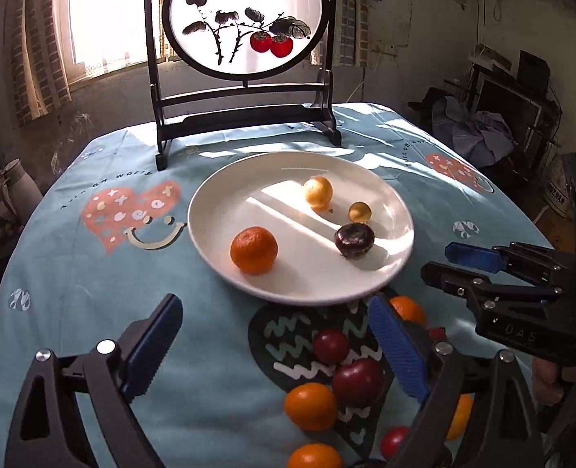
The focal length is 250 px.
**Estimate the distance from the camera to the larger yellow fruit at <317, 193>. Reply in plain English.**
The camera sees the larger yellow fruit at <317, 193> at a depth of 29.1 cm.

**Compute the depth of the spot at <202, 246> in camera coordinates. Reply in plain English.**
The estimated depth of the spot at <202, 246> from the camera is 22.9 cm.

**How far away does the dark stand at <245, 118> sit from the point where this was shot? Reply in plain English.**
The dark stand at <245, 118> sits 45.8 cm from the camera.

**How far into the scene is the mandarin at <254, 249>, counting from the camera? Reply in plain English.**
Judging by eye, the mandarin at <254, 249> is 22.1 cm from the camera.

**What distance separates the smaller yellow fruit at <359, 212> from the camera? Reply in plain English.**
In camera coordinates, the smaller yellow fruit at <359, 212> has a depth of 28.4 cm.

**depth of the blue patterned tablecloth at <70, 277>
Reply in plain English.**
Looking through the camera, the blue patterned tablecloth at <70, 277> is about 20.5 cm away.

